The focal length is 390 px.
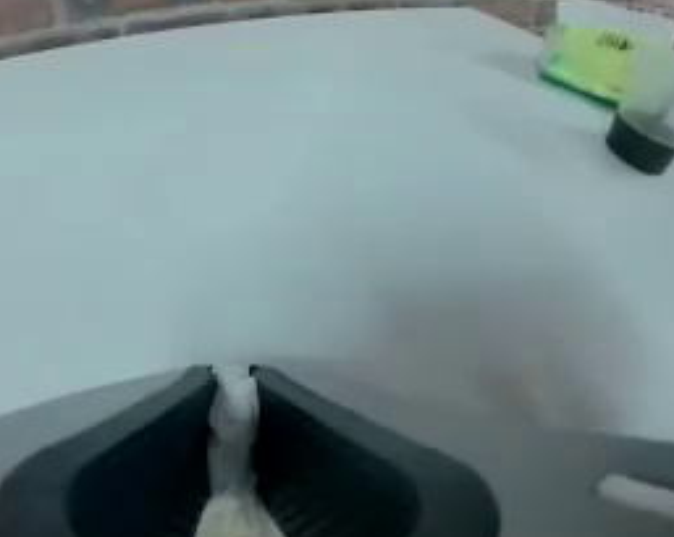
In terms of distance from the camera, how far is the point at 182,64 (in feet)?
0.90

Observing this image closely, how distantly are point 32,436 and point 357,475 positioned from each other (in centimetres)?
11.6

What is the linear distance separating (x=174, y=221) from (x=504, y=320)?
0.15m

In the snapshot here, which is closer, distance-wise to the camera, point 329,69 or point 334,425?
point 334,425

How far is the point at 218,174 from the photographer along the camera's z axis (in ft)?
0.64

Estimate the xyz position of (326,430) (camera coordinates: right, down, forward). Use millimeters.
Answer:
(-1, 35, 86)

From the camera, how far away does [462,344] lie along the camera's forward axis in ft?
0.52

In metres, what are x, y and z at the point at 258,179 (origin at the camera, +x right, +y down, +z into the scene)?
(-0.039, -0.045, 0.197)

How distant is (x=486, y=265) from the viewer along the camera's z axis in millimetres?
185

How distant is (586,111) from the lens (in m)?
0.31

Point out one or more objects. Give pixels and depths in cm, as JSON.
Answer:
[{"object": "white counter", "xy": [174, 161], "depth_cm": 19.5}]

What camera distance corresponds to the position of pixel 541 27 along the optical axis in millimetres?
664

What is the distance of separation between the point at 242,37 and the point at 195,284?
0.924ft

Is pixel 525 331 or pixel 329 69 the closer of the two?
pixel 525 331

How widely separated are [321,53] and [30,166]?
0.26 metres

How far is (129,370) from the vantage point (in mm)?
126

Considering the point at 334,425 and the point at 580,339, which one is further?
the point at 580,339

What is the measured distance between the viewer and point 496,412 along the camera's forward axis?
14.2cm
